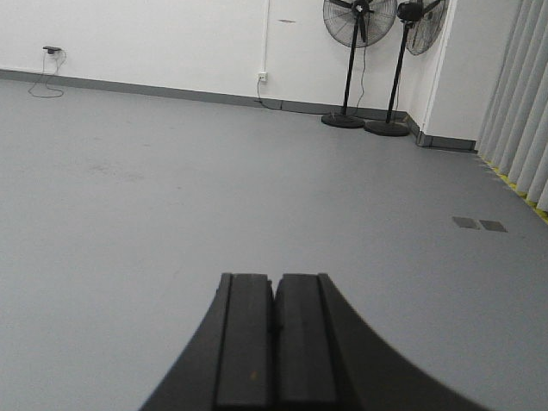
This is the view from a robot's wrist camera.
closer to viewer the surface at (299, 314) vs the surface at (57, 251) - the surface at (299, 314)
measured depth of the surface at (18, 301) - 1.5 m
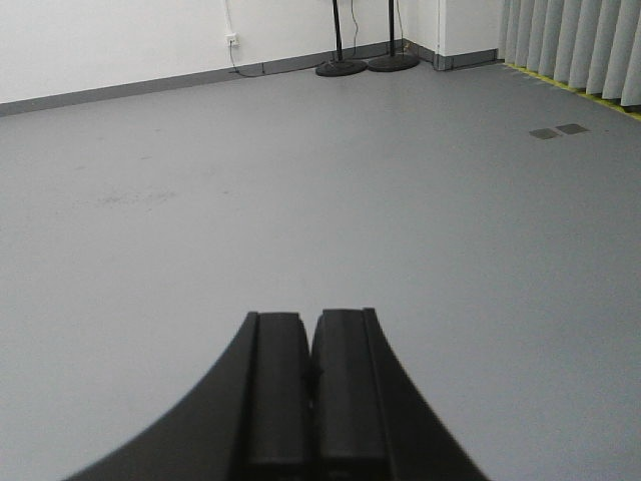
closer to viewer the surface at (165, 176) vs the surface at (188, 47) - the surface at (165, 176)
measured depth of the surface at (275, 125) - 2.9 m
